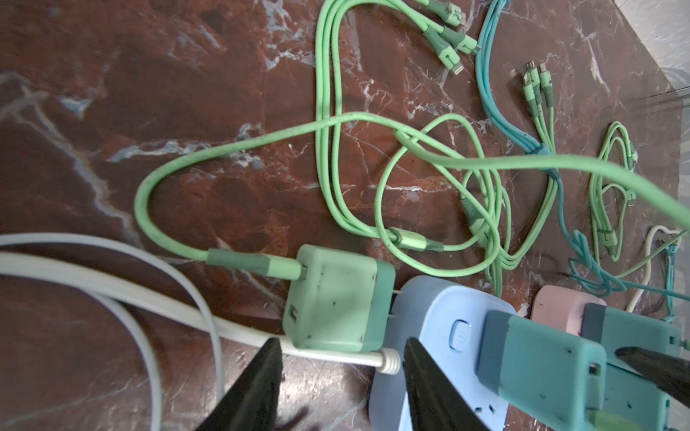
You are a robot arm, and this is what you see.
Tap the green plug located at 336,298 on its side farthest from the blue socket located at 440,310. Does it scoot left or right as the camera sees it?
right
If this photo were printed on thin paper and viewed through the back against a light, would the blue socket located at 440,310 appear to the right or left of the green plug located at 336,298?
left
